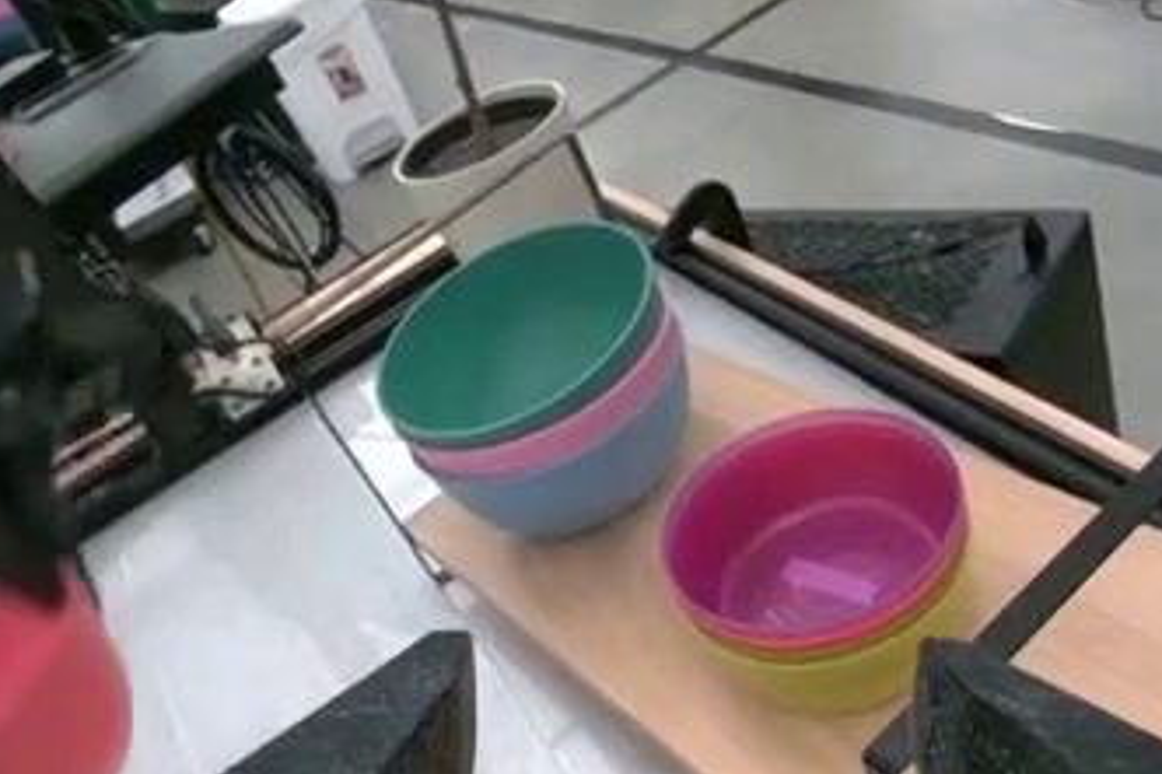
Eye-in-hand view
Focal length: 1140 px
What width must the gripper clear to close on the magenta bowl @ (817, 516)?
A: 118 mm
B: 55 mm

A

